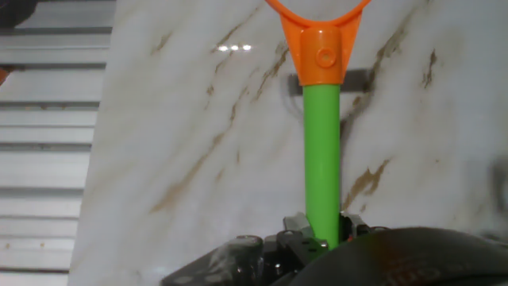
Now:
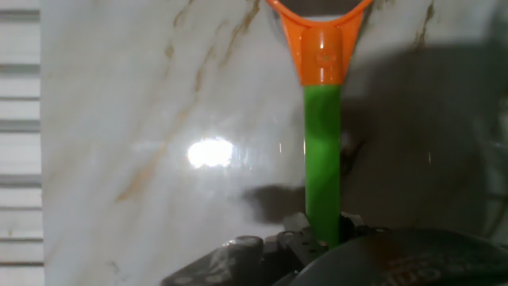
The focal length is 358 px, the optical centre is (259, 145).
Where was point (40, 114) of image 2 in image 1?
[93, 138]
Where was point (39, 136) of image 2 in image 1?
[89, 154]
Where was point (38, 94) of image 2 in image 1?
[94, 123]
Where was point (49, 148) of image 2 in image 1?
[97, 165]
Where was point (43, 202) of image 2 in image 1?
[81, 212]
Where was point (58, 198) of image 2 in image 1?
[96, 209]
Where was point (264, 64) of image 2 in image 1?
[289, 100]
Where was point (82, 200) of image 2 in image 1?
[118, 211]
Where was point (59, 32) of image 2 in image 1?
[122, 75]
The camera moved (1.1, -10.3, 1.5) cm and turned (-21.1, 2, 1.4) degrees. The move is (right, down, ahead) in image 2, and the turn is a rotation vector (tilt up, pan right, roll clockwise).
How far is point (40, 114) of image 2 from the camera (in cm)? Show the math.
In image 1: (93, 138)
Lens distortion: small
Without the rotation = (93, 138) rotated by (21.1, -2, -1.4) degrees = (62, 2)
Shift in y = 2 - 114 = -112 px
Pixels from centre = 2 - 145 = -143 px
Depth = (focal length · move down - pixels from centre · move ahead) / shift = (358 · (-10.3) - (-143) · 1.5) / (-112) = (-3687.4 - (-214.5)) / (-112) = -3472.9 / (-112) = 31.0 cm
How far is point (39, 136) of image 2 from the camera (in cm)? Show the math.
In image 1: (89, 154)
Lens distortion: small
Without the rotation = (89, 154) rotated by (21.1, -2, -1.4) degrees = (61, 21)
Shift in y = 21 - 136 = -115 px
Pixels from centre = 21 - 145 = -124 px
Depth = (focal length · move down - pixels from centre · move ahead) / shift = (358 · (-10.3) - (-124) · 1.5) / (-115) = (-3687.4 - (-186)) / (-115) = -3501.4 / (-115) = 30.4 cm
